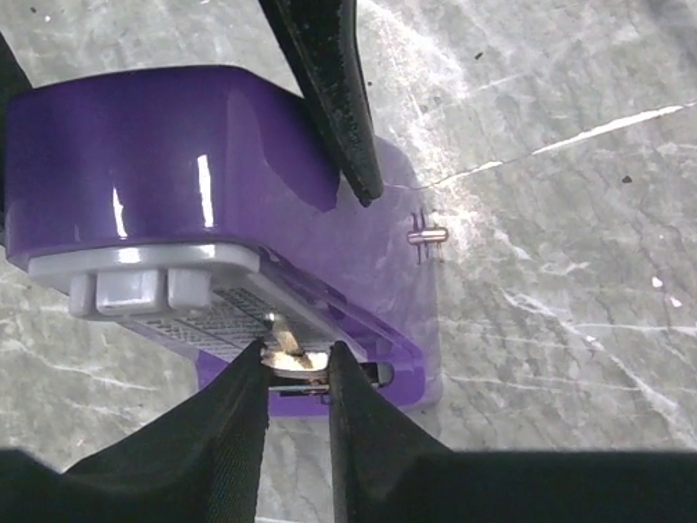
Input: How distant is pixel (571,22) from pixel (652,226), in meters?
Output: 0.097 meters
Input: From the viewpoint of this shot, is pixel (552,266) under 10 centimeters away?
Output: no
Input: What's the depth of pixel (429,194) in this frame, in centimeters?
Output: 27.4 centimeters
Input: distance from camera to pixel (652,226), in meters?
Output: 0.259 meters
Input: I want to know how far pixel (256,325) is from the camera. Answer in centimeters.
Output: 13.0 centimeters
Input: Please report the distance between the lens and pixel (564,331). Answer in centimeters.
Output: 25.9 centimeters
